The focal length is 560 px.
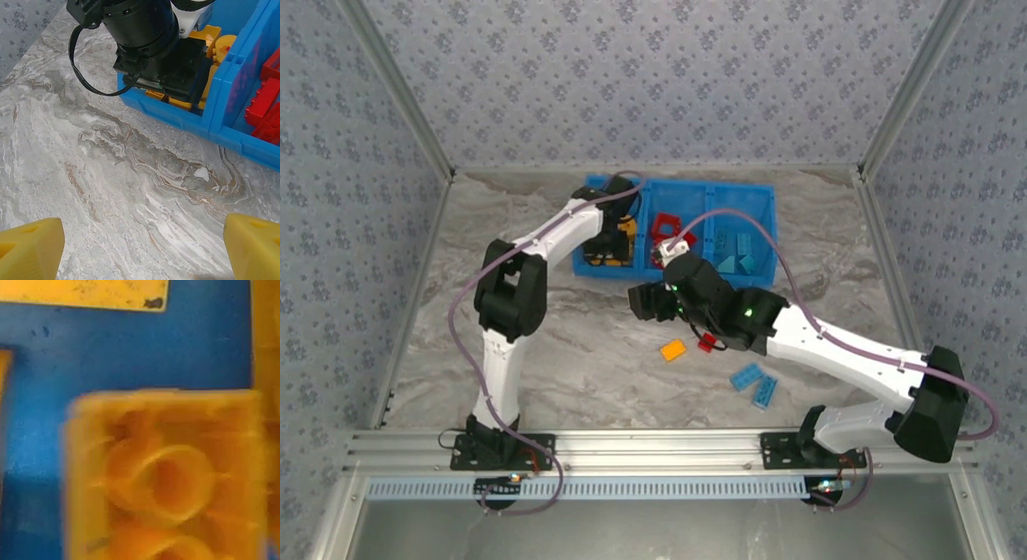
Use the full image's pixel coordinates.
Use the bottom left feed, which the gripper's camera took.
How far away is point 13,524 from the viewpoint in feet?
0.427

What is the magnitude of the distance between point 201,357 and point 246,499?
3.5cm

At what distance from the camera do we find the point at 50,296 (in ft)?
0.286

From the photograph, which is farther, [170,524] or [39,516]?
[39,516]

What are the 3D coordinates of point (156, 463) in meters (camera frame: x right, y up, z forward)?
(0.003, -0.008, 0.104)

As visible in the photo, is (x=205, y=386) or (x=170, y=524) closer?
(x=170, y=524)

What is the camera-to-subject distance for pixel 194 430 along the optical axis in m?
0.108

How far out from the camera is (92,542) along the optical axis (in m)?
0.099

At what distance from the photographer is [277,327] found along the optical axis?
10.2cm

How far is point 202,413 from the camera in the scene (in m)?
0.105

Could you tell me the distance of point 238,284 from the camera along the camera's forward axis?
11.9 centimetres

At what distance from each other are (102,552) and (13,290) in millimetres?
49

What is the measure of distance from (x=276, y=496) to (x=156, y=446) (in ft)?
0.079

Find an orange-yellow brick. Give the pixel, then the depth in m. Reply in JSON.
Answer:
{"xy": [170, 532], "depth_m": 0.105}

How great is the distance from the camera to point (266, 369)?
0.110 m

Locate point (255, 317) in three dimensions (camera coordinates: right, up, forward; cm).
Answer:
(2.3, 2.1, 11.6)
